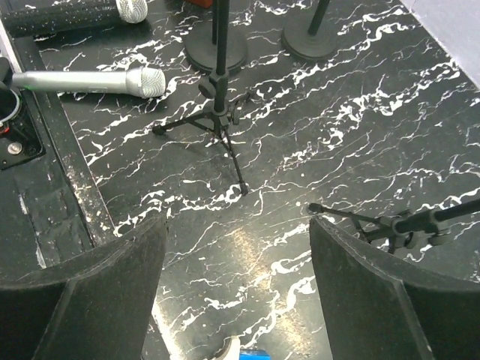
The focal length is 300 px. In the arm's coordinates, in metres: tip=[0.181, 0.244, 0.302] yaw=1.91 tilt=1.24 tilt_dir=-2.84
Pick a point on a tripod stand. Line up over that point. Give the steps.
Tripod stand: at (220, 112)
Spot straight below the gripper: (221, 270)
Error right in the image ≈ -0.008 m
Error up in the image ≈ 0.191 m
Image right, in the arm's axes = (cos(yaw), sin(yaw)) = (cos(1.91), sin(1.91)) = (-0.333, 0.943)
Image up, in the arm's axes = (-sin(yaw), cos(yaw)) = (-0.943, -0.333)
Move = error right * image right + error up * image up = -0.008 * (-0.333, 0.943) + 0.191 * (-0.943, -0.333) = (-0.177, -0.071) m
New position = tip + move = (0.181, 0.244) + (-0.177, -0.071) = (0.004, 0.173) m
Length of the move = sqrt((-0.177)^2 + (-0.071)^2) = 0.191 m
Already lined up (within 0.02 m)? 0.191 >= 0.02, so no
